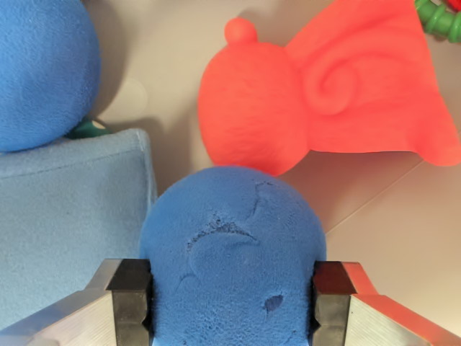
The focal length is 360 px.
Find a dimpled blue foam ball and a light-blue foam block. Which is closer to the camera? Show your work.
Dimpled blue foam ball: at (232, 260), depth ≈ 9.2 cm
Light-blue foam block: at (68, 216), depth ≈ 12.0 cm
Depths: 9.2 < 12.0
Closer: dimpled blue foam ball
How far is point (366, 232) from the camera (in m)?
0.14
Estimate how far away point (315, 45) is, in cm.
11.6
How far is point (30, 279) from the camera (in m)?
0.11
